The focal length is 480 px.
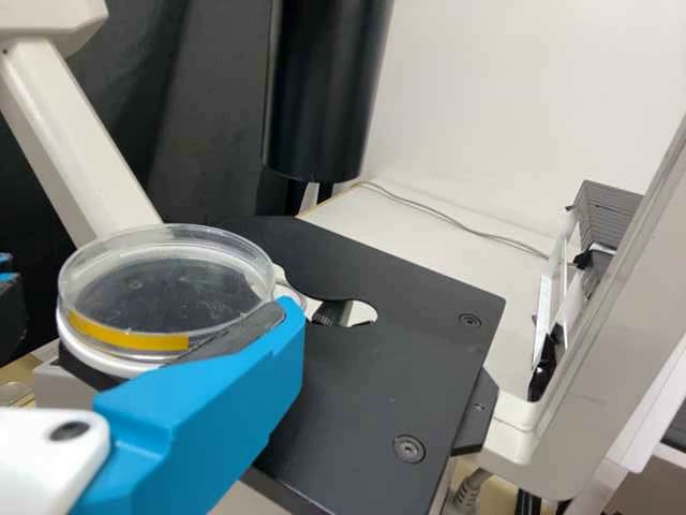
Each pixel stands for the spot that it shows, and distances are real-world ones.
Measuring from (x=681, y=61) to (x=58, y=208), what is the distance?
80.4cm

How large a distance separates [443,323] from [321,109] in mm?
134

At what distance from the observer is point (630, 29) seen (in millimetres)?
697

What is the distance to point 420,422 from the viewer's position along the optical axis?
199mm

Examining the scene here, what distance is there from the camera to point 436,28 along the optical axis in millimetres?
832

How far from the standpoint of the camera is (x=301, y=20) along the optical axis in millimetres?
180

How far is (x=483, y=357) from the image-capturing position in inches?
9.56

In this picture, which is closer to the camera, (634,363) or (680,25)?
(634,363)

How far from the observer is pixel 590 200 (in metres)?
0.54

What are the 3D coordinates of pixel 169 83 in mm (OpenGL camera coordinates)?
(-240, 241, -674)

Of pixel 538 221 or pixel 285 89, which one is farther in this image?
pixel 538 221

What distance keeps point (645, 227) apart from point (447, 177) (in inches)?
31.26

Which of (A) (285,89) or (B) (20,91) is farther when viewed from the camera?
(B) (20,91)

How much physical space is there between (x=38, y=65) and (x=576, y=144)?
75.7cm

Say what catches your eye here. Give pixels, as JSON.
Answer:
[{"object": "petri dish", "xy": [166, 288]}]

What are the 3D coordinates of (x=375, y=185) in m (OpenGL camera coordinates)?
(0.067, 0.145, -0.979)

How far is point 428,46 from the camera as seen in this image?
0.85 m

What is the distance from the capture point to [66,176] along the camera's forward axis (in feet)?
0.90
